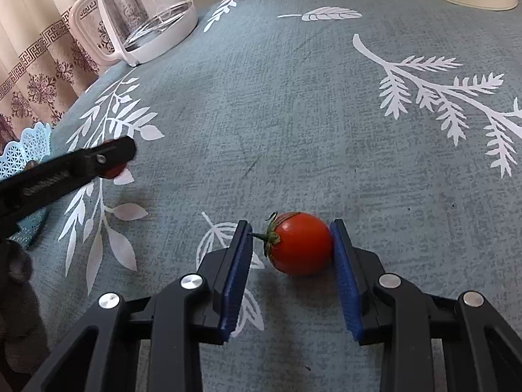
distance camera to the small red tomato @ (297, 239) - 10.6cm
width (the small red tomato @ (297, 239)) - 2.7cm
